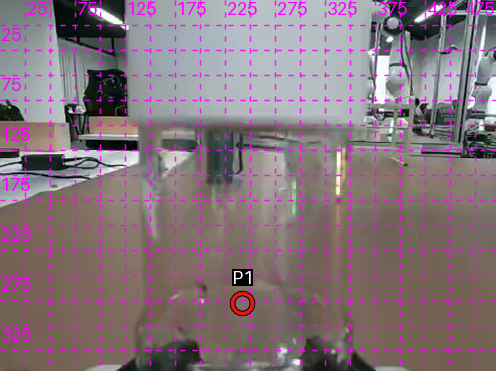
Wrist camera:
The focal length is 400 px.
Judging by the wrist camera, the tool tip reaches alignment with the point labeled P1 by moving up.
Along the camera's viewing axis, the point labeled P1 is 9.0 centimetres out.
